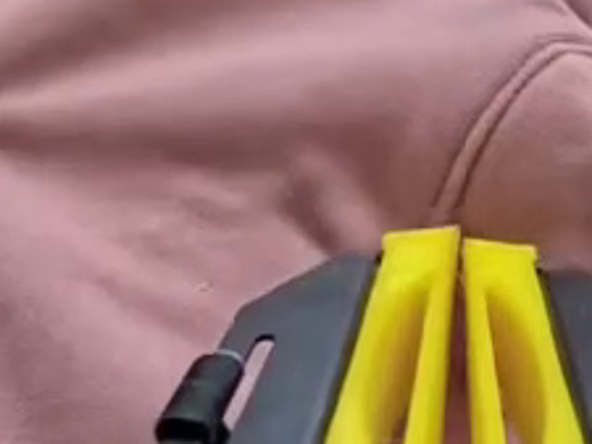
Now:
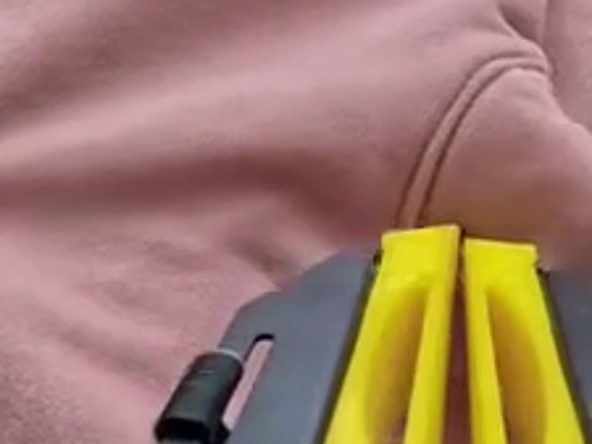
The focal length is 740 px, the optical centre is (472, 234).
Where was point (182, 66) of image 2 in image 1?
[233, 21]
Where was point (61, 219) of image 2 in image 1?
[104, 165]
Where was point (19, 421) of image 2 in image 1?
[51, 366]
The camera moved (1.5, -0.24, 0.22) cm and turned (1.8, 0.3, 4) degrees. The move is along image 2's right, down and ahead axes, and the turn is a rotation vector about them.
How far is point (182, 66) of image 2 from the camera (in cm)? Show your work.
Match in image 1: (233, 21)
Lens distortion: too large to triangulate
Depth ≈ 30.4 cm
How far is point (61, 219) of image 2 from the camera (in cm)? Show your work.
Match in image 1: (104, 165)
Lens distortion: too large to triangulate
Depth ≈ 26.8 cm
